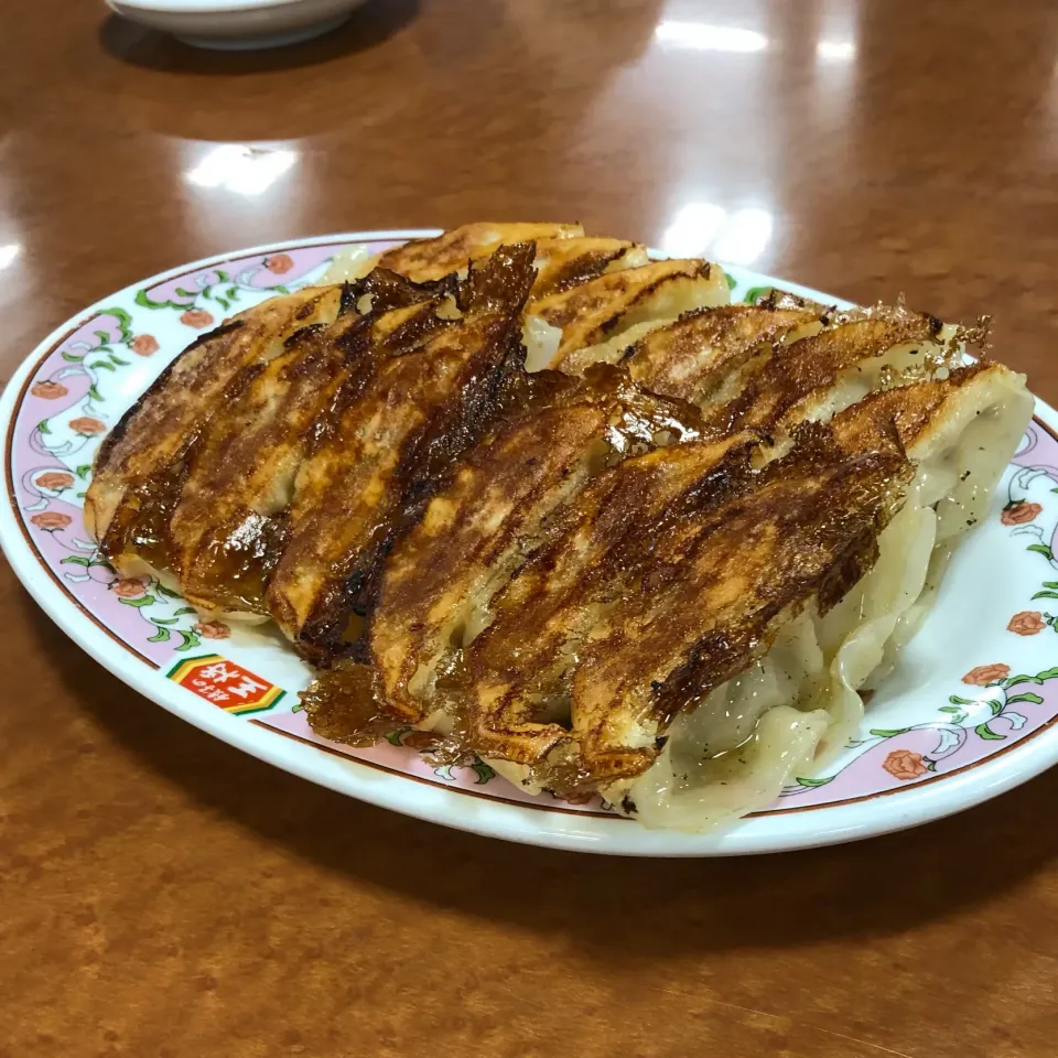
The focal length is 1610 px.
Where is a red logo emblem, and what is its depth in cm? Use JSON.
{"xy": [226, 683], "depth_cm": 35.3}
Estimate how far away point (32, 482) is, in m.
0.41
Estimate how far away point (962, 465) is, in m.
0.38
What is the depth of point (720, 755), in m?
0.34
